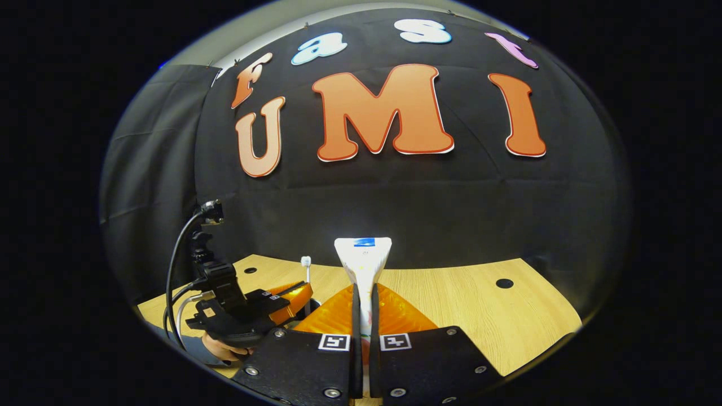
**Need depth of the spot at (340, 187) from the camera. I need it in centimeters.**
around 48.2 cm

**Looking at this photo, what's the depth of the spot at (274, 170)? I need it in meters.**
around 0.532 m

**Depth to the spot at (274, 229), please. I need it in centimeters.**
around 61.2 cm

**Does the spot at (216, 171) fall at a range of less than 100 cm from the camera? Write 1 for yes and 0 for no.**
1

